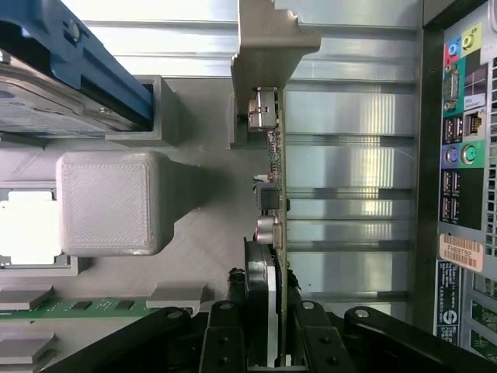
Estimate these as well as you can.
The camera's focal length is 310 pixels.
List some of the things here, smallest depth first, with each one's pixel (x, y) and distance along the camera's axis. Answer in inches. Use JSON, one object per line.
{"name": "hard drive", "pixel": [33, 103], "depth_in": 4.6}
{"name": "grey plastic holder", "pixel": [166, 112], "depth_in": 7.4}
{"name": "grey plastic holder", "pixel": [24, 297], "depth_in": 8.0}
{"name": "grey plastic holder", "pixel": [184, 295], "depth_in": 8.1}
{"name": "grey plastic holder", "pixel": [21, 347], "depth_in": 8.2}
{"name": "grey plastic holder", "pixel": [64, 265], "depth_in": 8.2}

